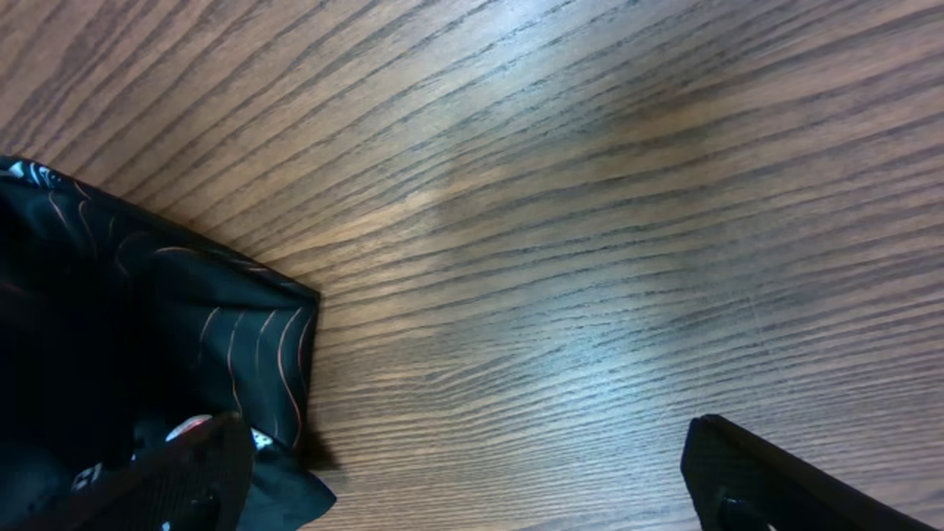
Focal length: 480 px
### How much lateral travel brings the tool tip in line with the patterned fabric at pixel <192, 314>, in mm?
Around 111 mm to the left.

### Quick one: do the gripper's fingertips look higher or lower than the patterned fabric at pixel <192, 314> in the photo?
The gripper's fingertips are lower in the photo.

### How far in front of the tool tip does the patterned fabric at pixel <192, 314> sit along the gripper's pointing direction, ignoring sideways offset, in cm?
About 9.3 cm, forward only.

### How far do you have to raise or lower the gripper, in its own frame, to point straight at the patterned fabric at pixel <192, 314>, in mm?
Move 27 mm down.

